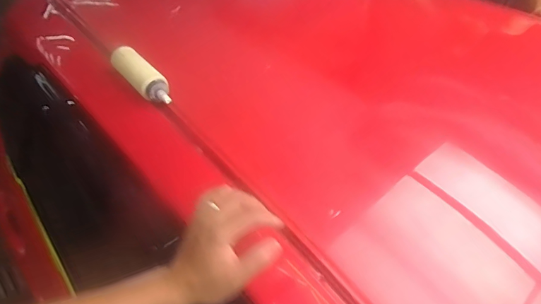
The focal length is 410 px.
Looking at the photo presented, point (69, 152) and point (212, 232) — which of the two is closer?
point (212, 232)

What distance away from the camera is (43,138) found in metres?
1.55

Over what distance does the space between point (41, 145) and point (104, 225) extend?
47.2 centimetres

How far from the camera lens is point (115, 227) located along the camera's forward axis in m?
1.84

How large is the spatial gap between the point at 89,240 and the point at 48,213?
8.31 inches

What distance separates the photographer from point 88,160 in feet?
5.21

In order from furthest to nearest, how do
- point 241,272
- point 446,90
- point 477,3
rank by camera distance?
1. point 477,3
2. point 446,90
3. point 241,272

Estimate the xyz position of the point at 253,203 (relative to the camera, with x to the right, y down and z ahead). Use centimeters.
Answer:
(-2.1, 6.4, 50.2)

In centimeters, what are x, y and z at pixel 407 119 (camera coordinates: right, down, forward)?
(24.8, -5.8, 74.2)

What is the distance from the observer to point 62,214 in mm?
1798

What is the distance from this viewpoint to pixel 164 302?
45.1 centimetres

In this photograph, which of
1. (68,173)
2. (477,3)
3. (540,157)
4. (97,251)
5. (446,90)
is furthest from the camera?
(97,251)

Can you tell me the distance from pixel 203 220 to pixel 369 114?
409 mm

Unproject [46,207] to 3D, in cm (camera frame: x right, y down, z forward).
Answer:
(-97.0, 24.0, 177.3)

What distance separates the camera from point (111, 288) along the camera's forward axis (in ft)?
1.49

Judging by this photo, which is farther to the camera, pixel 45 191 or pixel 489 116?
pixel 45 191

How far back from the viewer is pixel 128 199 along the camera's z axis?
1.80 m

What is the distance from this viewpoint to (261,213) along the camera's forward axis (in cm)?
49.3

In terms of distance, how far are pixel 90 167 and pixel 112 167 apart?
8.3cm

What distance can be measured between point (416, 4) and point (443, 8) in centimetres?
10.6

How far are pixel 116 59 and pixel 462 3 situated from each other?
1.25 m

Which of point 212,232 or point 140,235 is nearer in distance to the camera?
point 212,232

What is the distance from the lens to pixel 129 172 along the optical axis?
1.71 meters
